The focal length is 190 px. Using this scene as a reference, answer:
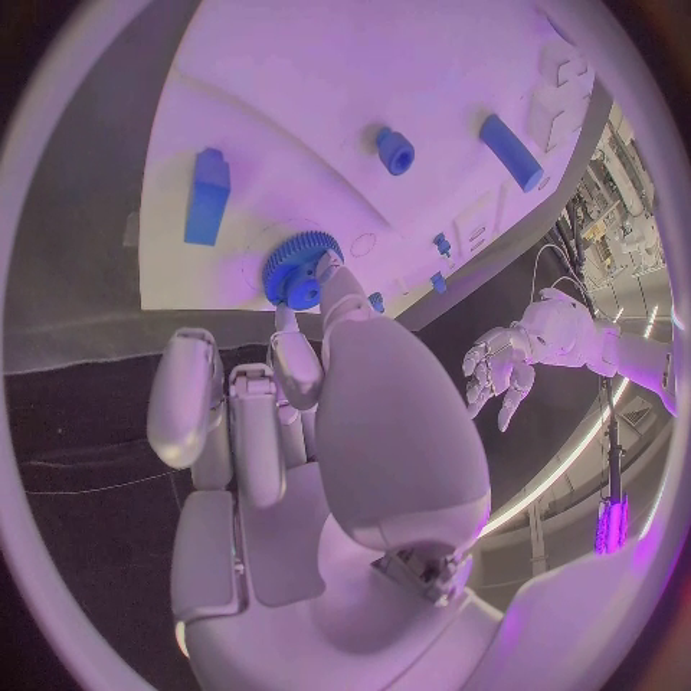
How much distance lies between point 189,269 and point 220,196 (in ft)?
0.211

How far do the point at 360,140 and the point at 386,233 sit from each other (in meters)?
0.089

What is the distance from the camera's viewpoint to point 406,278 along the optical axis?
0.242m

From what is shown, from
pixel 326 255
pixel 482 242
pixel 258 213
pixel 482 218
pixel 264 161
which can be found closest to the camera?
pixel 264 161

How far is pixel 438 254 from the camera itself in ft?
0.717

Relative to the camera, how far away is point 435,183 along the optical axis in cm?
9.8

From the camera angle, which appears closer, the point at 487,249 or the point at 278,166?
the point at 278,166

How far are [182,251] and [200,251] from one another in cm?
1.0

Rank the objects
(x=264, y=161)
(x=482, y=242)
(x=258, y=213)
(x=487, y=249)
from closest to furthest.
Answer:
(x=264, y=161) < (x=258, y=213) < (x=482, y=242) < (x=487, y=249)

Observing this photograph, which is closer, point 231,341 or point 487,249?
point 231,341

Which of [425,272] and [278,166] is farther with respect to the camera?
[425,272]

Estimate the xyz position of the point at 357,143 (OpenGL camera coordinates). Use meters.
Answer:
(0.008, 0.067, -0.063)

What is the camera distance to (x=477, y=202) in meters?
0.144

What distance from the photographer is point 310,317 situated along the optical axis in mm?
218

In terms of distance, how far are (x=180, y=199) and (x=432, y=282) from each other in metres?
0.315

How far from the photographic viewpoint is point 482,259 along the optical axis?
0.323 metres

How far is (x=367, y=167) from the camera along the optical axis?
2.97 inches

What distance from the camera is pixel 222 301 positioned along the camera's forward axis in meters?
0.125

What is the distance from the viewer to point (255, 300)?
0.473ft

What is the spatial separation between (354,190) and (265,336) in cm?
15.7

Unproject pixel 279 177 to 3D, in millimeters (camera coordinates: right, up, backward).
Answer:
(-27, 62, -75)

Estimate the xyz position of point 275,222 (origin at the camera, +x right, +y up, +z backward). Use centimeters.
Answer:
(-3.5, 5.4, -9.5)
